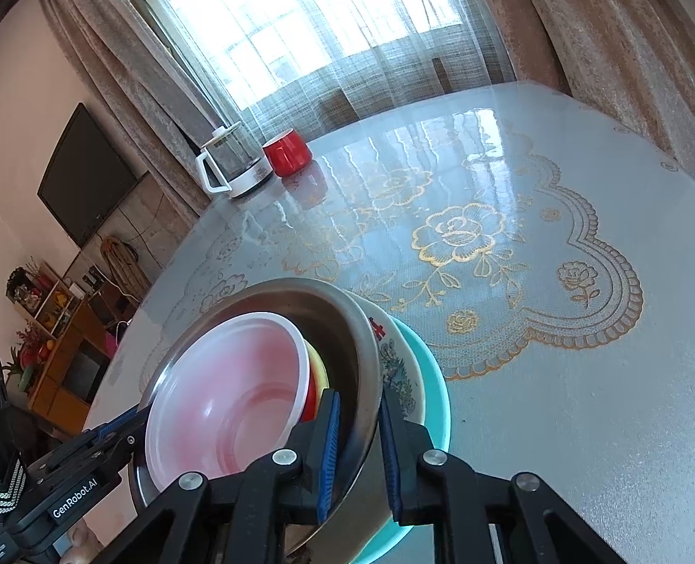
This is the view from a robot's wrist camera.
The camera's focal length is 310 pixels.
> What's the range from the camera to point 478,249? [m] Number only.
0.241
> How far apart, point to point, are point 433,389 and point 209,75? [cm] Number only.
129.6
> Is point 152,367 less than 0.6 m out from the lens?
Yes
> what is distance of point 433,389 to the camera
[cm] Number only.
16.1
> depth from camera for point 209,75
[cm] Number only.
91.1
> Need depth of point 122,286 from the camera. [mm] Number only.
1717
